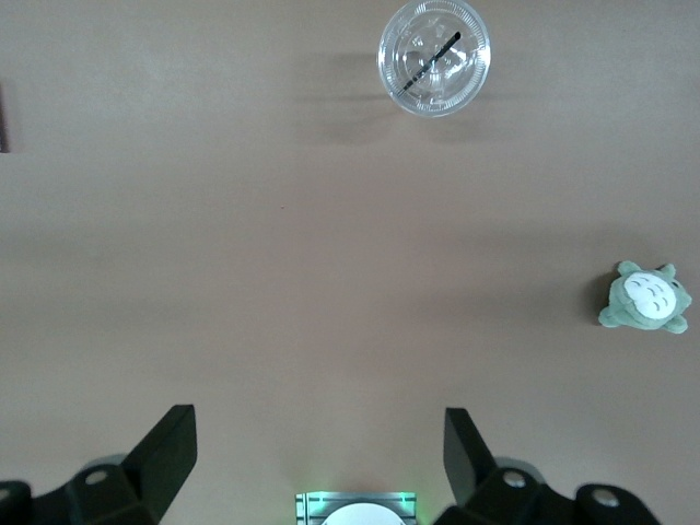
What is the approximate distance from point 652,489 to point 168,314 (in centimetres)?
77.7

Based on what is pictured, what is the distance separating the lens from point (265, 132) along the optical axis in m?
0.518

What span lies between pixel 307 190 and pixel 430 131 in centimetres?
16.8

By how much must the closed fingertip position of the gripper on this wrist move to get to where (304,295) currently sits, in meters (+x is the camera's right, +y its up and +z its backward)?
(-0.054, 0.017, -0.409)

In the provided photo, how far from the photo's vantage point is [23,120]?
1.689 feet

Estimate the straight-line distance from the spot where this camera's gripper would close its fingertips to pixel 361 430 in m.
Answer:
0.501

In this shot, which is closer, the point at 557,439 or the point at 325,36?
the point at 325,36

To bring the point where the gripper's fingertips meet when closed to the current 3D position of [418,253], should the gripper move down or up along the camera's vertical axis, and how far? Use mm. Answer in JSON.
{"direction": "up", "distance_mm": 74}

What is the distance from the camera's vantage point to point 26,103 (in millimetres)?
510

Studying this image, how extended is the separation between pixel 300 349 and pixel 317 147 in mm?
275

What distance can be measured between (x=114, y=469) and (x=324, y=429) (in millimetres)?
552

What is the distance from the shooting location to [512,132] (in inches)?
20.39

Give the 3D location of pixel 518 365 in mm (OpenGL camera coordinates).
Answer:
(236, -145, -600)

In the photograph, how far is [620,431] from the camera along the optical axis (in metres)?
0.628

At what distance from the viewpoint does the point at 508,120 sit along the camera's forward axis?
51.4 centimetres

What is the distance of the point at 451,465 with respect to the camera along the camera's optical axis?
13.7cm

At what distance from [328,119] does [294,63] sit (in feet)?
0.244

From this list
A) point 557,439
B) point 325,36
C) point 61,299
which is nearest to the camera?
point 325,36

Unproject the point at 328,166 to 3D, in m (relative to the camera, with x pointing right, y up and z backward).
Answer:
(-0.030, 0.122, -0.529)

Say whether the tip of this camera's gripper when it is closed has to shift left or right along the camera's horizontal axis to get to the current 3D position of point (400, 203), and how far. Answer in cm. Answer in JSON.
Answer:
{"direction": "right", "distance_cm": 7.2}

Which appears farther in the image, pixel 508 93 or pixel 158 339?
pixel 158 339

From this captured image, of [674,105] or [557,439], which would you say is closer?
[674,105]

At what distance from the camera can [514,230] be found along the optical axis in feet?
1.804

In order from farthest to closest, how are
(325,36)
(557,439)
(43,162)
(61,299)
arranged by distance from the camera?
(557,439) → (61,299) → (43,162) → (325,36)

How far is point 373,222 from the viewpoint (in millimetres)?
547

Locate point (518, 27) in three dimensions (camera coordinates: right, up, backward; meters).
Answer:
(0.193, 0.275, -0.487)

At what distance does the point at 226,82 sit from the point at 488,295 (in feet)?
1.407
